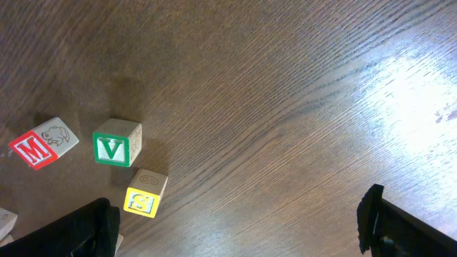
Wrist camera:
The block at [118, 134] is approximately 0.040 metres in width.
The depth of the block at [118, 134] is 0.190 metres.
